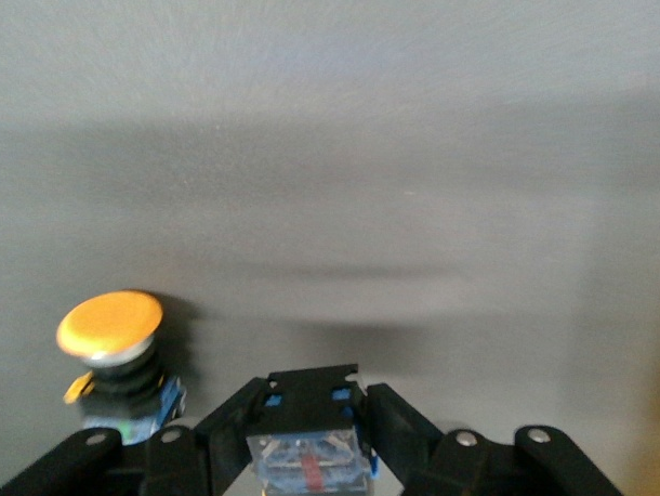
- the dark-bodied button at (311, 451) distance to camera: 0.12 metres
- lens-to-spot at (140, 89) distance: 0.15 metres
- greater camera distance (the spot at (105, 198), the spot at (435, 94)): the spot at (105, 198)
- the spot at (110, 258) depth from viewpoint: 0.19 metres
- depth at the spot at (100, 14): 0.15 metres
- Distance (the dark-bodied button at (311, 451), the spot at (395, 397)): 0.03 metres
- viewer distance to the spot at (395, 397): 0.14 metres
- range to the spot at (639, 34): 0.13 metres
